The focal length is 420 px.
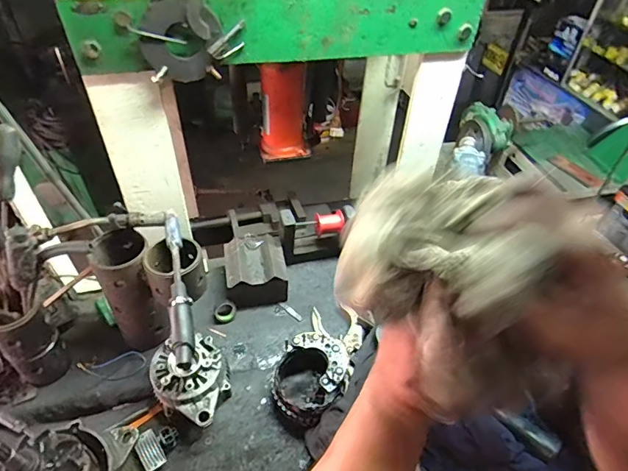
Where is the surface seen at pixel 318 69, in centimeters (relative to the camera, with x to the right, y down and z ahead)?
(1.0, -42.2, 106.9)

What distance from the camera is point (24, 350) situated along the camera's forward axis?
0.66 m

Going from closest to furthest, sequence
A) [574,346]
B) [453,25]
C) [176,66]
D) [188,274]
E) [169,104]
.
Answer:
1. [574,346]
2. [188,274]
3. [176,66]
4. [453,25]
5. [169,104]

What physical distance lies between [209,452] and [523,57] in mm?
2018

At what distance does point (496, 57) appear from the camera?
2.09 m

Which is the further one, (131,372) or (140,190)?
(140,190)

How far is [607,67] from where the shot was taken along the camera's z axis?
1.61 metres

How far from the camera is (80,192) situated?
6.664 ft

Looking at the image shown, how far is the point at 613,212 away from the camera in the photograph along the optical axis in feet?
3.30

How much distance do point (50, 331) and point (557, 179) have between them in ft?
5.00

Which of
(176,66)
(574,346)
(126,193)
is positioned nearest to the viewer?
(574,346)

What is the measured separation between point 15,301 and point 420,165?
90.2cm

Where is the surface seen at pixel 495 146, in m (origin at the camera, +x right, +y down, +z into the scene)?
(0.518, -0.255, 1.200)

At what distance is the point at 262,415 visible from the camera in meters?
0.73

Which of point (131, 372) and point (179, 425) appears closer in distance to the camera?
point (179, 425)

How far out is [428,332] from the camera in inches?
9.69

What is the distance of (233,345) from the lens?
81.0 cm

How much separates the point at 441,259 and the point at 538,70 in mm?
1981

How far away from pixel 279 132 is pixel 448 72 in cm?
42.0

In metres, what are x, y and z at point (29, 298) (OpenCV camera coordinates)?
(-0.425, 0.094, 0.626)

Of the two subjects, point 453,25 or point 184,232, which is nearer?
point 453,25

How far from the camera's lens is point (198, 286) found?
26.75 inches

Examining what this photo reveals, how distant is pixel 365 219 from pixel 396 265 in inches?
1.33
